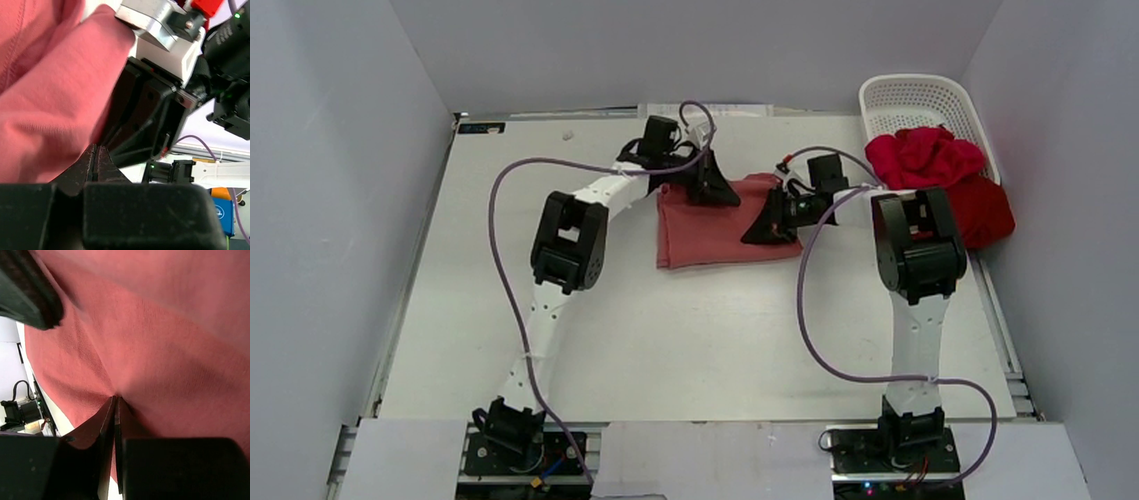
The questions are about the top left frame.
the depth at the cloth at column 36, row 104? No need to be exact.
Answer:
10 centimeters
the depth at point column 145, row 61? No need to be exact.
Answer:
19 centimeters
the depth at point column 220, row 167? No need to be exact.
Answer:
52 centimeters
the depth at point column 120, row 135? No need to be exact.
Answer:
20 centimeters
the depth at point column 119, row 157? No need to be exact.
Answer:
22 centimeters
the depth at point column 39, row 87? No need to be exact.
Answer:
10 centimeters
